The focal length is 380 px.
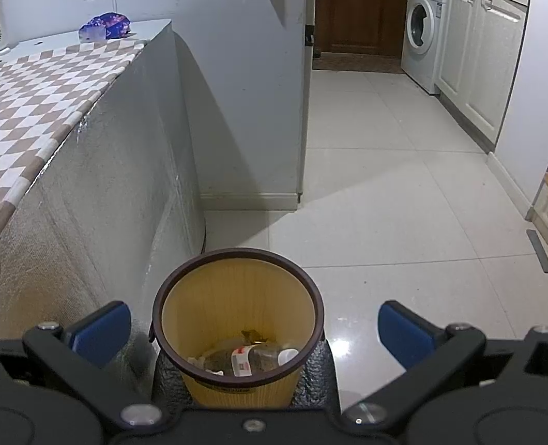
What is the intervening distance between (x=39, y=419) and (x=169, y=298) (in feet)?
1.83

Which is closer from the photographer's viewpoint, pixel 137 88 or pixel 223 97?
pixel 137 88

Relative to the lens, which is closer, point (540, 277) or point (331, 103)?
point (540, 277)

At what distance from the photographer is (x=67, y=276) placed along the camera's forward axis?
448 millimetres

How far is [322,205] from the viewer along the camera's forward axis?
1573mm

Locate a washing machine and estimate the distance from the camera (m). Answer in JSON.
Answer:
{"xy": [425, 31], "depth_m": 2.369}

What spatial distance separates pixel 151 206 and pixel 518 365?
81.3cm

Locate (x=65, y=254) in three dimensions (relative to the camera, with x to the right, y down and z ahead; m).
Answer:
(-0.265, 0.043, 0.441)

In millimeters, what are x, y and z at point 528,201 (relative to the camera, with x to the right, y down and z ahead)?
(1169, -84, 1489)

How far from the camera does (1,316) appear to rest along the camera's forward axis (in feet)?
0.95

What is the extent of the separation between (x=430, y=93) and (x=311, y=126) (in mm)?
1093

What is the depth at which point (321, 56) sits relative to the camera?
10.229ft

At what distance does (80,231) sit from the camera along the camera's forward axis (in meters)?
0.49

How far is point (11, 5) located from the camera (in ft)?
3.08

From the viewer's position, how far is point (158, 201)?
0.87 metres

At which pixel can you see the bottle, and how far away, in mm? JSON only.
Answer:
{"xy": [255, 357], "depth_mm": 593}

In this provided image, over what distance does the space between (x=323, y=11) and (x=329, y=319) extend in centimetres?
269.8

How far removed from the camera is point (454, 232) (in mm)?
1455

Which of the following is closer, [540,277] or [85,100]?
[85,100]
